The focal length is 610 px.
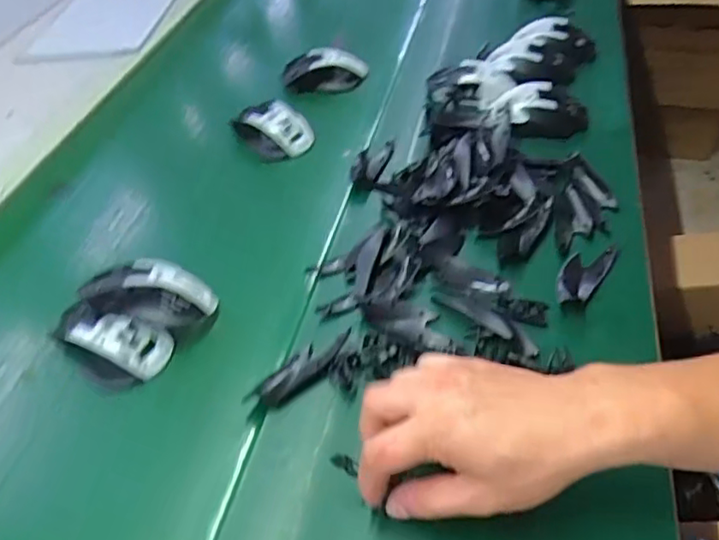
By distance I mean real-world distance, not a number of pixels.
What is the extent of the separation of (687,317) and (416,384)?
70.9 cm

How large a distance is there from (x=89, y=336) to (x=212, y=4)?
1.22m

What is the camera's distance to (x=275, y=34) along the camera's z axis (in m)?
1.64

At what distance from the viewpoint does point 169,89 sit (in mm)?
1830

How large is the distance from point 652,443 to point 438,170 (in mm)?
359

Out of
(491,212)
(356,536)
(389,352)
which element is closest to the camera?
(356,536)

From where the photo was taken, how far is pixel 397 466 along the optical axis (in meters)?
0.37

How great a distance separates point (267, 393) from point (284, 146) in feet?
1.10

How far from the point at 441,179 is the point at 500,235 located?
0.08 meters

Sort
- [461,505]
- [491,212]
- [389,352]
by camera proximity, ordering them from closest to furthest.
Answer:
1. [461,505]
2. [389,352]
3. [491,212]

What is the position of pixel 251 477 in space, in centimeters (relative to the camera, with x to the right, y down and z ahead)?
(-7.9, 15.1, 44.5)

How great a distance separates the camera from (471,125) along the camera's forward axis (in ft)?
2.31

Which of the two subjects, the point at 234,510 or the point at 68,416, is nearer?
the point at 234,510

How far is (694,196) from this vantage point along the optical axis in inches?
62.45

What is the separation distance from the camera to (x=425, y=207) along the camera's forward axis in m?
0.60

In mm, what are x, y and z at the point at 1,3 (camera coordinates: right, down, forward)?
(-885, -657, 1513)

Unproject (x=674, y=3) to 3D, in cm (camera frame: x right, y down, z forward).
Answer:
(64.2, -54.3, 124.6)

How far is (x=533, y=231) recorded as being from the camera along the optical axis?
0.59 m

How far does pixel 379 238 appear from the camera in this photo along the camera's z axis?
59.4cm

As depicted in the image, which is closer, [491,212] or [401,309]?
[401,309]

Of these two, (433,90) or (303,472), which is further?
(433,90)

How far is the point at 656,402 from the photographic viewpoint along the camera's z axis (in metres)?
0.35

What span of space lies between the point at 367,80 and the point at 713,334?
0.65m
